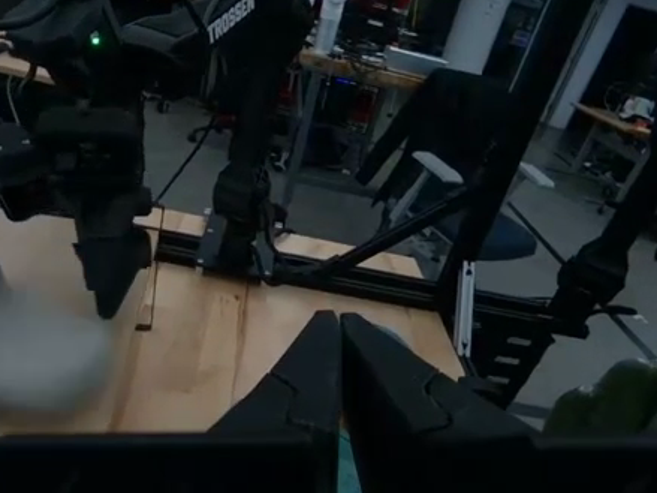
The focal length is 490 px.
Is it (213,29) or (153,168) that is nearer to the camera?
(213,29)

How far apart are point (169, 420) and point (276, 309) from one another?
26.2cm

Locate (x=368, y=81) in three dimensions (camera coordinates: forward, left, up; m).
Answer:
(2.376, -0.191, 0.797)

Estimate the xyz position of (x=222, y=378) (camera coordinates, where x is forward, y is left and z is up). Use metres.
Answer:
(0.596, 0.133, -0.165)

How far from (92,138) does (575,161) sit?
18.335 feet

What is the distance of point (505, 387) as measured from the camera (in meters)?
0.942

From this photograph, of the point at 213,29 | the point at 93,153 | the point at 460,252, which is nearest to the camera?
the point at 93,153

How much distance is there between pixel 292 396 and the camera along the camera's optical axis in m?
0.066

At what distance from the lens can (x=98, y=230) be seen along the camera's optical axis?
0.322 m

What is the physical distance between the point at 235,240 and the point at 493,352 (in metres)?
0.510

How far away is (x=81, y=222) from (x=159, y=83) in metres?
0.168

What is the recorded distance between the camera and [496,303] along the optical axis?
0.910m

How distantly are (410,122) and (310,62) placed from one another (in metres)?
0.548

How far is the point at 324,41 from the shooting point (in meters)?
2.302

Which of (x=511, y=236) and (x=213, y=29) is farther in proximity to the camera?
(x=511, y=236)

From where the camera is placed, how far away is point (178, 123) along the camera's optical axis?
393.5 centimetres

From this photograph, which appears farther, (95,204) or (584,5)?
(584,5)

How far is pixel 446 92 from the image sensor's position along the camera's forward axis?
219.6 cm

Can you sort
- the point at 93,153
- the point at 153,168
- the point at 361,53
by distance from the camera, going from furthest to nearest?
the point at 153,168 → the point at 361,53 → the point at 93,153

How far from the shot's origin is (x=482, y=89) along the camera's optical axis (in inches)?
87.03

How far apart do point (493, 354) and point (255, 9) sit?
2.299 feet

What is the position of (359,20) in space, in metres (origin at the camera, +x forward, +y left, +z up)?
(2.854, -0.178, 1.317)

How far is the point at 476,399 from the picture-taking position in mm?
68
